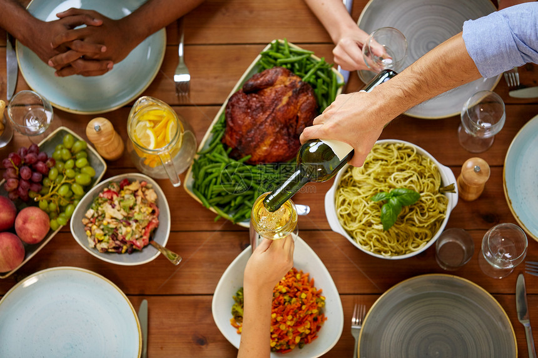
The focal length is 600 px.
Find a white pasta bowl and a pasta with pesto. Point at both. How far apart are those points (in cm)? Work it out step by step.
White pasta bowl: pixel (445, 182), depth: about 100.5 cm
Pasta with pesto: pixel (386, 179), depth: about 103.9 cm
Gap across the image: about 9.2 cm
Depth gap = 103.9 - 100.5 = 3.4 cm
Total distance = sqrt(gap across the image^2 + depth gap^2) = sqrt(9.2^2 + 3.4^2) = 9.8 cm
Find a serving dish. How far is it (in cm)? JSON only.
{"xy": [221, 113], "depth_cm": 106.4}
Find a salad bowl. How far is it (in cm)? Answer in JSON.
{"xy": [135, 254], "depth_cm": 103.2}
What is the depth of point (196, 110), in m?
1.10
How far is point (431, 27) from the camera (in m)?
1.08
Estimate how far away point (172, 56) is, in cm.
111.1
